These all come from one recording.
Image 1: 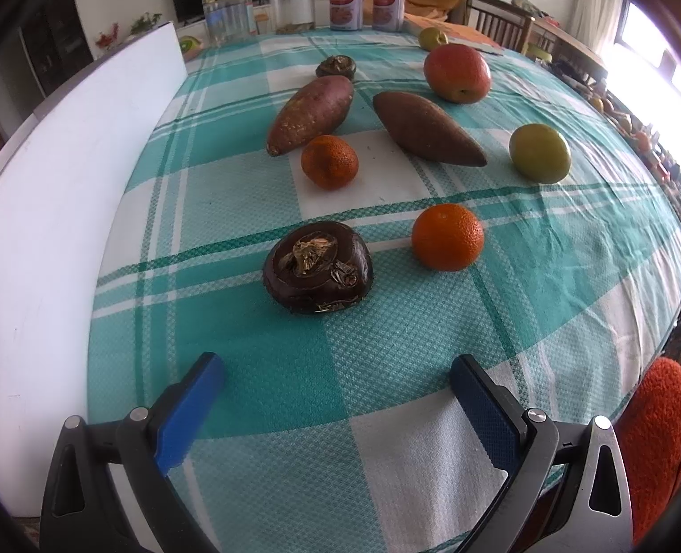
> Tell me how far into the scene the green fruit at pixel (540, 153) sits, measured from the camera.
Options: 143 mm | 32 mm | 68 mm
143 mm
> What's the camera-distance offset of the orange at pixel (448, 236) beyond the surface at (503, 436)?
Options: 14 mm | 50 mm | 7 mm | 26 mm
50 mm
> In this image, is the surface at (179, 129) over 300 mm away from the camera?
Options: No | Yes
No
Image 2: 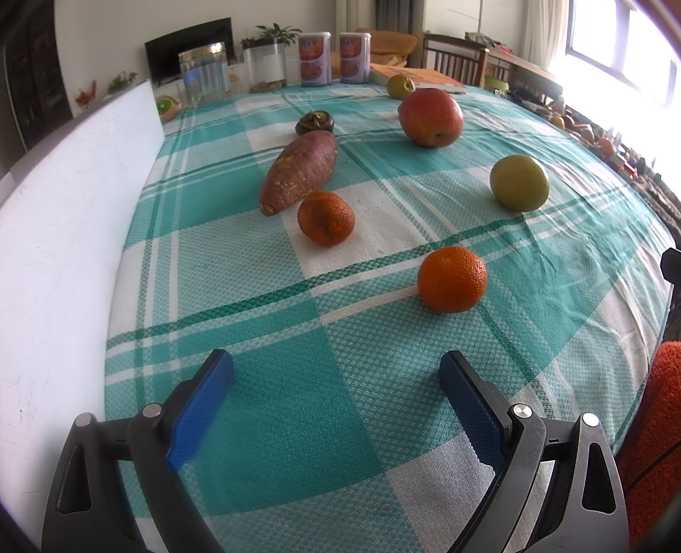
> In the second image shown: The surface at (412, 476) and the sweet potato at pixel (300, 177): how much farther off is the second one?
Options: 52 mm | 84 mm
84 mm
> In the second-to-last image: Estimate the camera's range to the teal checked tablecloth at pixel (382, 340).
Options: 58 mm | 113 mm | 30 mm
113 mm
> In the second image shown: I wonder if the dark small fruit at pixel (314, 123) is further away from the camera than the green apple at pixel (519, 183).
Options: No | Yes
Yes
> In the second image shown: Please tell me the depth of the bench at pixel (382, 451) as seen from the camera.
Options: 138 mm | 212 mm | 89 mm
89 mm
